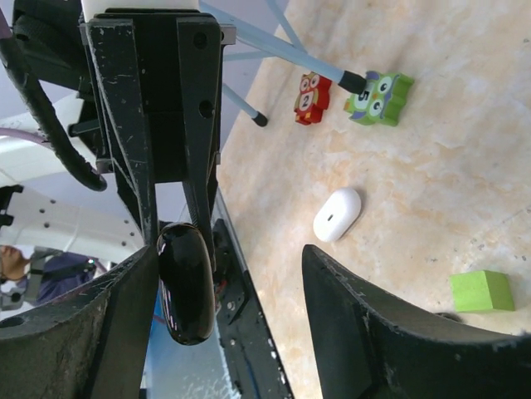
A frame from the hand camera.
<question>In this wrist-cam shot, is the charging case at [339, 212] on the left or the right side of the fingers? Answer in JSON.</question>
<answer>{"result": "right"}</answer>
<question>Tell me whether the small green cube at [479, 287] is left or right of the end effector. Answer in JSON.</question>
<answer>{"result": "right"}</answer>
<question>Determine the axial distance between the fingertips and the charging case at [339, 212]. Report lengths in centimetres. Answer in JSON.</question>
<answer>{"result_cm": 15.2}</answer>
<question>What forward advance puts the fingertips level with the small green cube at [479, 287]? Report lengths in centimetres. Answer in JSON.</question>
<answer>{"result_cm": 2.7}</answer>
